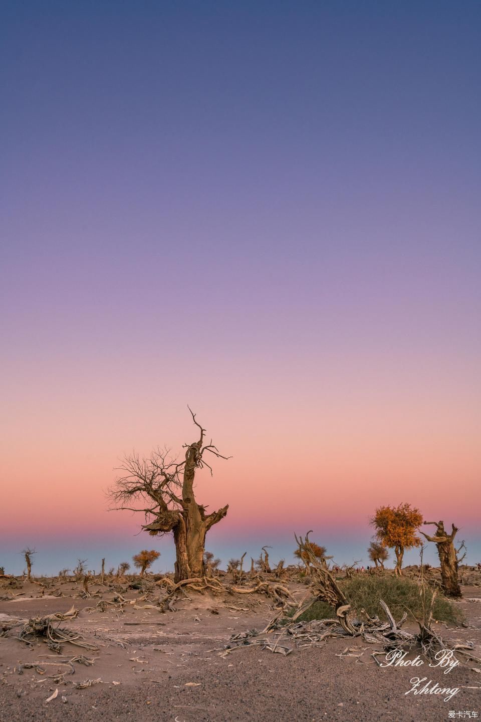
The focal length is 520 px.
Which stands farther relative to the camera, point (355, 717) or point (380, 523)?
point (380, 523)

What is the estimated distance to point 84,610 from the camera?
21.1m

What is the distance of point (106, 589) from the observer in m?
29.4

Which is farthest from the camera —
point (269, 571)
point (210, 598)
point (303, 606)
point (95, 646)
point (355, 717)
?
point (269, 571)

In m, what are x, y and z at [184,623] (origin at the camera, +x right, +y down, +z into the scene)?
(-2.00, 9.38, 18.55)

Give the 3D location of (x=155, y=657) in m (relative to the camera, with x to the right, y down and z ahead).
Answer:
(-1.85, 6.40, 11.22)

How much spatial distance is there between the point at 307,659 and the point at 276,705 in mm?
2178

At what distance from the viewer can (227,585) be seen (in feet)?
81.2

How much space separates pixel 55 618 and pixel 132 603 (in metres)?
6.47

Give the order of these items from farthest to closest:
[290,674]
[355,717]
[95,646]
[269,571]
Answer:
[269,571]
[95,646]
[290,674]
[355,717]

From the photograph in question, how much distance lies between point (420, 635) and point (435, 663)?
2.44 feet

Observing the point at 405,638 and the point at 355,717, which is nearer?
the point at 355,717

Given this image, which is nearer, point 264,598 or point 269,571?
point 264,598

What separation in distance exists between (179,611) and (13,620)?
20.5 feet

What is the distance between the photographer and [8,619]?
18.7m

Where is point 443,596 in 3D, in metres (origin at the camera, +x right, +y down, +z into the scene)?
(6.77, 7.86, 17.30)

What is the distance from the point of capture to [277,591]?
77.4 ft

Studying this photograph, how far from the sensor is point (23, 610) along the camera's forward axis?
74.8 ft

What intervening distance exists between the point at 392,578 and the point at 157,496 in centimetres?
1221

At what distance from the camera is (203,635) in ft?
51.6

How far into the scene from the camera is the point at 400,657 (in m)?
9.55

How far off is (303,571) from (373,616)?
23.8 m

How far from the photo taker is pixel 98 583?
3325cm
